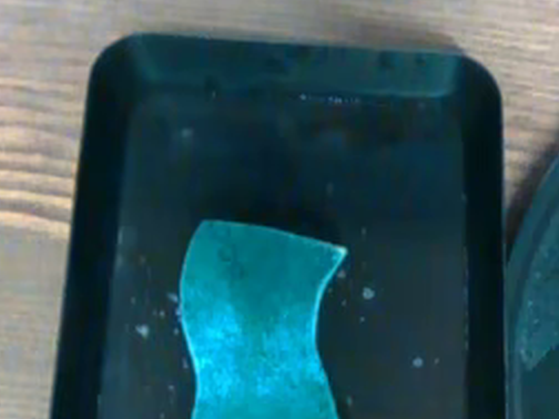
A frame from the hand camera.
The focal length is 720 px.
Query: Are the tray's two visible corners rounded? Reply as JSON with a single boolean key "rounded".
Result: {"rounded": true}
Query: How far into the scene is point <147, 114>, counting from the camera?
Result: The camera depth at point <147, 114> is 36.9 centimeters.
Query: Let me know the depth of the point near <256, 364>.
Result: The point near <256, 364> is at a depth of 30.3 centimeters.
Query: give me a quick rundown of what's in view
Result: A dark rectangular tray with a raised rim sits on a wood-grain surface, with a few pale specks on its base. A teal piece with curved sides lies in it and runs off the bottom of the frame. Part of another dark, curved-edge object shows at the right.
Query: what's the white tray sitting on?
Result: Tray's dark, not white; it's on a wood-grain surface.
